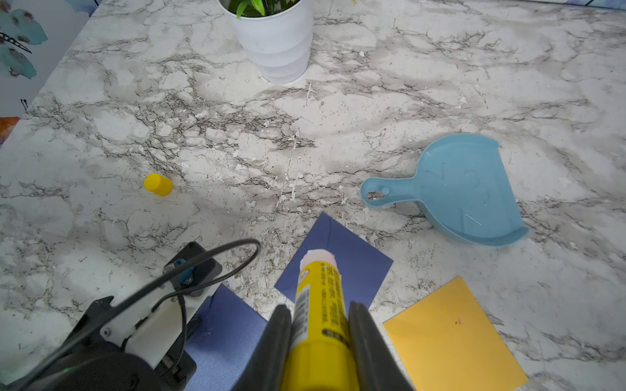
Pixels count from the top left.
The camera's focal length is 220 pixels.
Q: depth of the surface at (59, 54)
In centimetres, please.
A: Roughly 48.5cm.
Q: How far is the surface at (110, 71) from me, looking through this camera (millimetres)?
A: Roughly 427mm.
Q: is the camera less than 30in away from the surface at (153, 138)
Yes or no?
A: Yes.
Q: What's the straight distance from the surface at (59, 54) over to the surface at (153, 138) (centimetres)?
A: Roughly 37.5cm.
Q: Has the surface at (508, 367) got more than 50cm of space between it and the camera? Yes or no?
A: No.
